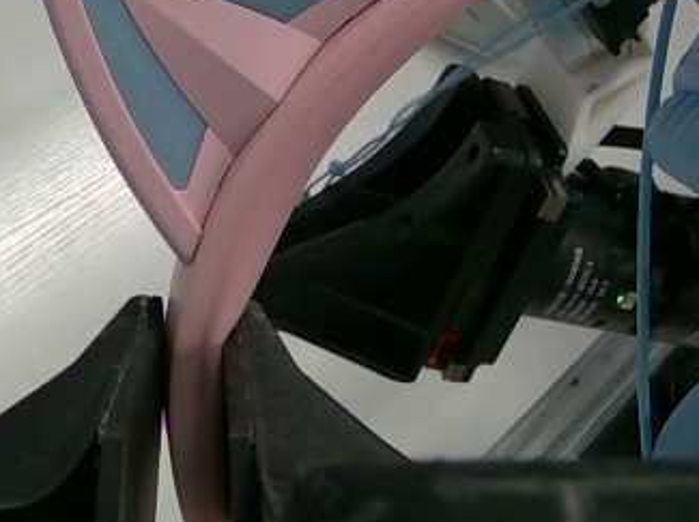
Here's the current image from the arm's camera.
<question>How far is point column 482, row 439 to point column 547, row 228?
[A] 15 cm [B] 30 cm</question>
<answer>B</answer>
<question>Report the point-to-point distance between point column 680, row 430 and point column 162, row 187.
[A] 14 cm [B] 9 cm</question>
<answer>A</answer>
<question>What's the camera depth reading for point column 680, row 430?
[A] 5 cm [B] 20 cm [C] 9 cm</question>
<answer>B</answer>
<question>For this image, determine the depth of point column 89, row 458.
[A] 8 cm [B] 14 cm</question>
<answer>A</answer>
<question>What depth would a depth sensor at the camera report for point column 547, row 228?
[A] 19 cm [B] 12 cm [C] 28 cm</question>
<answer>C</answer>
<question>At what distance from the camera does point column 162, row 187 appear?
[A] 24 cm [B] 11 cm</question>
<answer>B</answer>
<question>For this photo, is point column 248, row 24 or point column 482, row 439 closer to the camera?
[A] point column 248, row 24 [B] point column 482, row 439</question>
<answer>A</answer>
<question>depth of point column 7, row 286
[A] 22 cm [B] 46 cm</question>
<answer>B</answer>
